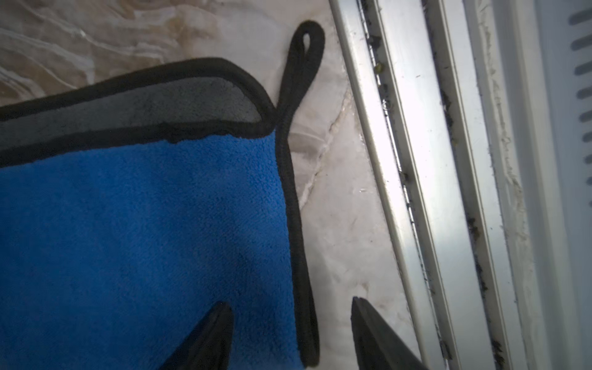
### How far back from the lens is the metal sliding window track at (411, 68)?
10.9 cm

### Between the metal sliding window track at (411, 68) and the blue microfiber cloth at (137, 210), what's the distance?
16.7 cm

